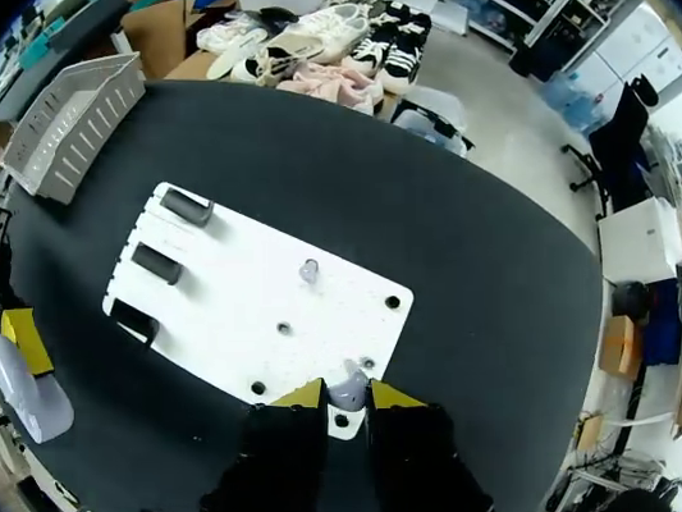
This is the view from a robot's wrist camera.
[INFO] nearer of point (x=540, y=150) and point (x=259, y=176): Point (x=259, y=176)
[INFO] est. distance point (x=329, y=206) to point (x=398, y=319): 13 centimeters
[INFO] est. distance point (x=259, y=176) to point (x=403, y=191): 16 centimeters
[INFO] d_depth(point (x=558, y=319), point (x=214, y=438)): 8 centimeters
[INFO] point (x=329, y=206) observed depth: 27 centimeters
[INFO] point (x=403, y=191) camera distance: 29 centimeters
